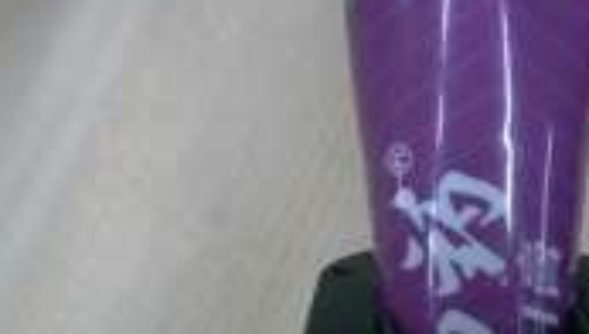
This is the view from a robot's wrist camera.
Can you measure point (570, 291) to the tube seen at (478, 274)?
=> 12 mm
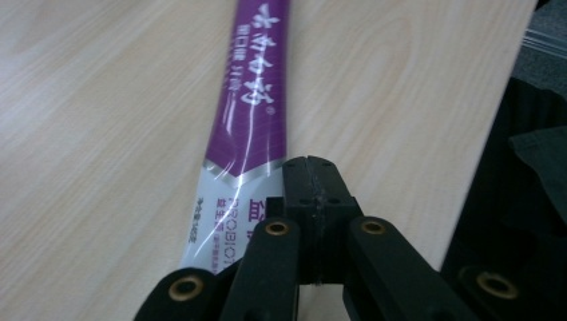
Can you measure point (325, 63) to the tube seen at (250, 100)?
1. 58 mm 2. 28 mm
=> 1.
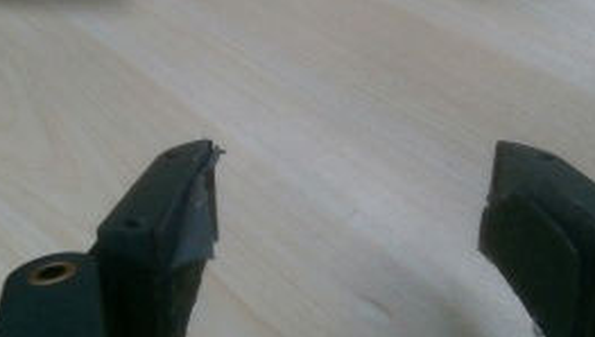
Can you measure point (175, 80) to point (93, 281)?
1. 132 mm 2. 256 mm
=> 1.
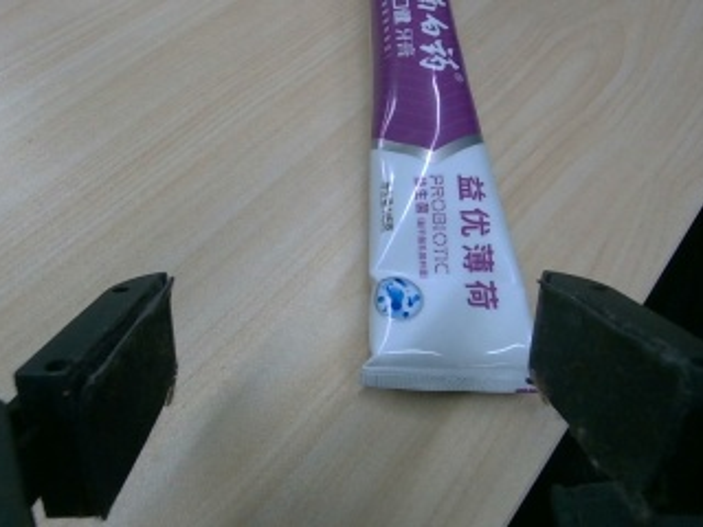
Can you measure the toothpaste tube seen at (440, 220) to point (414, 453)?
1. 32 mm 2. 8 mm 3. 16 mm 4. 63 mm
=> 4.
